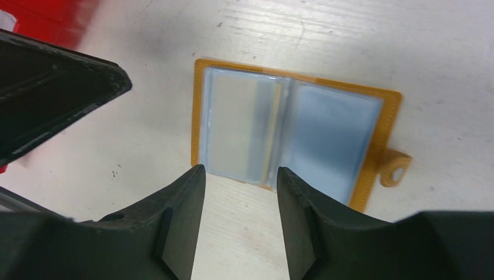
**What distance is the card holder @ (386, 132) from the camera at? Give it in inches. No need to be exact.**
7 inches.

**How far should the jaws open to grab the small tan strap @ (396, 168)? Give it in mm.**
19 millimeters.

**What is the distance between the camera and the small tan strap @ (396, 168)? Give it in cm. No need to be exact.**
19 centimeters.

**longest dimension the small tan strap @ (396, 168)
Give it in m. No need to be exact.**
0.03 meters.

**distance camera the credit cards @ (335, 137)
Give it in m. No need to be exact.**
0.19 meters.

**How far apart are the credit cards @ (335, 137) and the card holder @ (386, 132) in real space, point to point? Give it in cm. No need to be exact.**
4 centimeters.

